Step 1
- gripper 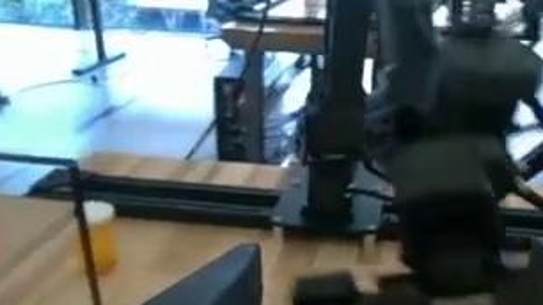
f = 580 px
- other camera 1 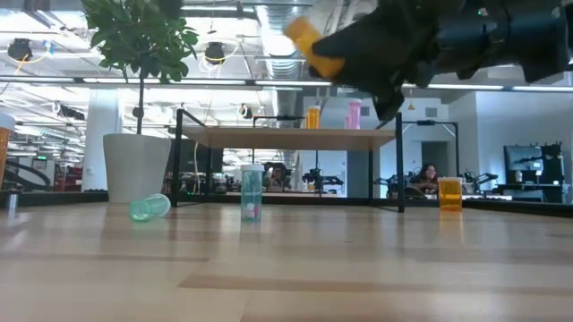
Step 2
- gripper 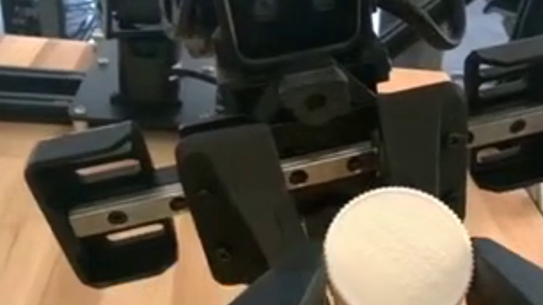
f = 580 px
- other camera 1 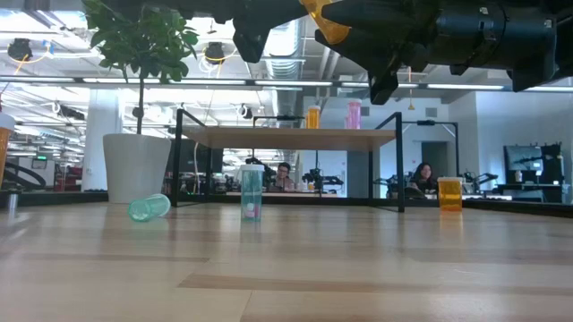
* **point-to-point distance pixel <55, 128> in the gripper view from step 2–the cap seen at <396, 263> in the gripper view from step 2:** 501 millimeters
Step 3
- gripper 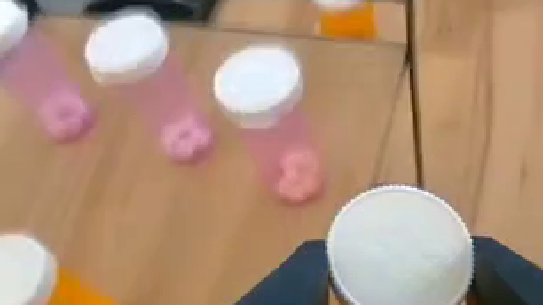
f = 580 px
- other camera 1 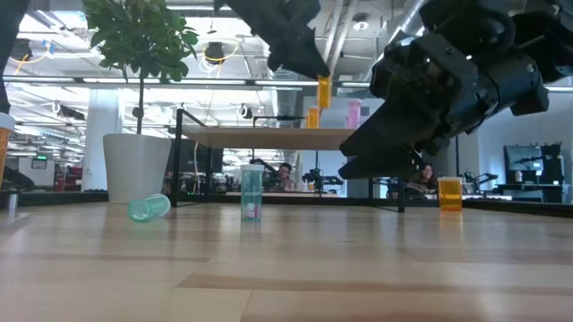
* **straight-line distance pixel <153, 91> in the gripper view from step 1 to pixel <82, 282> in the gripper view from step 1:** 3527 millimeters
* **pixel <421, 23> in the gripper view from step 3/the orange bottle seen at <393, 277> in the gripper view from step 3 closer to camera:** the orange bottle seen at <393, 277> in the gripper view from step 3
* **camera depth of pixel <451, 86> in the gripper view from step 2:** 177 millimeters
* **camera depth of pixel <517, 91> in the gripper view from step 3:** 394 millimeters
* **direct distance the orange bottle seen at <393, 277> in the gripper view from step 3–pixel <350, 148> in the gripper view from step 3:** 140 millimeters
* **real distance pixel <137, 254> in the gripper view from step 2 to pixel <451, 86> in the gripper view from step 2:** 124 millimeters
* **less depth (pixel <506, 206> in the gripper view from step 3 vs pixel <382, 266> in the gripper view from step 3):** pixel <382, 266> in the gripper view from step 3
